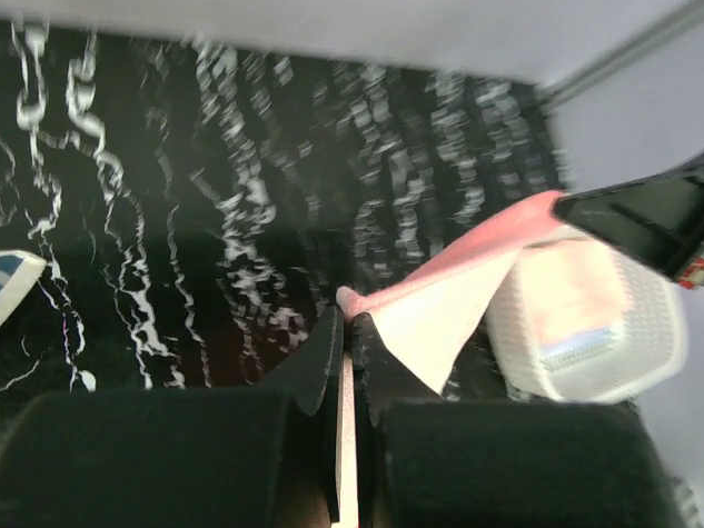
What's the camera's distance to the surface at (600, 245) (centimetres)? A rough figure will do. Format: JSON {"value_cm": 70}
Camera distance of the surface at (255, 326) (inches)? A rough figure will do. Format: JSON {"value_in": 17}
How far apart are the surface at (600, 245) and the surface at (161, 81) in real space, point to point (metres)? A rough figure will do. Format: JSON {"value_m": 0.67}
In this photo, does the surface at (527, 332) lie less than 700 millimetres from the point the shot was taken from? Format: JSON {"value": true}
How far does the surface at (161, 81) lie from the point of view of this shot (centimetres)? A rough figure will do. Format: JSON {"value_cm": 45}
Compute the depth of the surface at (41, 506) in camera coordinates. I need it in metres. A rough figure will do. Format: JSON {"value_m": 0.03}
